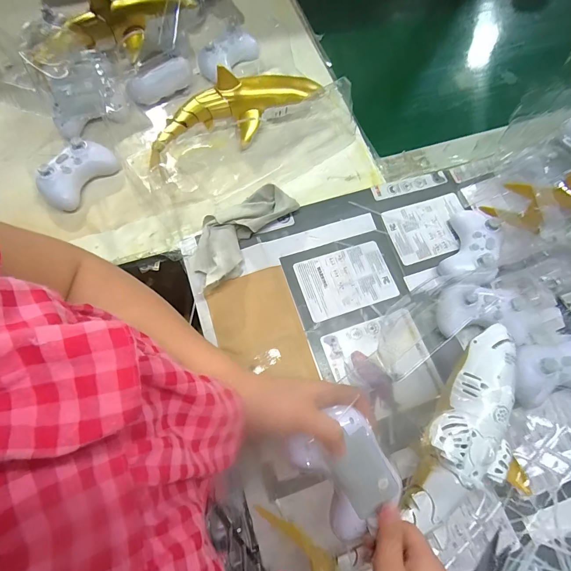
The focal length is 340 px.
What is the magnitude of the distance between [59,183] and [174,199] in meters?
0.155

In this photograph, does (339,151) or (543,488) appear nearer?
(543,488)

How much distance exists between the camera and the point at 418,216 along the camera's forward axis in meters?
0.528

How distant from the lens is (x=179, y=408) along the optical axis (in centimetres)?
21.6

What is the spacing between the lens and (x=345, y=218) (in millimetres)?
516

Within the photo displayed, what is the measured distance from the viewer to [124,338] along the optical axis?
135 millimetres

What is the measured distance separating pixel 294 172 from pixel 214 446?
0.420 meters

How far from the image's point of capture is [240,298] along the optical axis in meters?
0.471

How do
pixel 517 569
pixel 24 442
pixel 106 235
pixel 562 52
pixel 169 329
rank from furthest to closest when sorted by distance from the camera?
pixel 562 52 → pixel 106 235 → pixel 517 569 → pixel 169 329 → pixel 24 442

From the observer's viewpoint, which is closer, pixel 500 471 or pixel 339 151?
pixel 500 471

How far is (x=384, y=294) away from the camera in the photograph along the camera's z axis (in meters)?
0.479

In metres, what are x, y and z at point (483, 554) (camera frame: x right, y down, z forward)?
(0.218, 0.296, 0.379)

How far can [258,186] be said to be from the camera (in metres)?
0.506

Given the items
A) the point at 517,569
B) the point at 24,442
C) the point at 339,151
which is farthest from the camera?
the point at 339,151

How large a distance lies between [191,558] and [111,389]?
10.1cm

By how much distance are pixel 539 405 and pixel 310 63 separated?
64.3cm

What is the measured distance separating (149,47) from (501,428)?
670 mm

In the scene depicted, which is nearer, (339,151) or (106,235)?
(106,235)

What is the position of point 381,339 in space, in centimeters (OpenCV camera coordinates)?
(12.8, 7.1, 45.8)

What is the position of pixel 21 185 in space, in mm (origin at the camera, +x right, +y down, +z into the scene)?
(-404, -154, 527)

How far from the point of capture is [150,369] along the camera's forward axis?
0.190m

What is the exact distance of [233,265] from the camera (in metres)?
0.456

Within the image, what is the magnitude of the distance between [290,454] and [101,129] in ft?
1.831
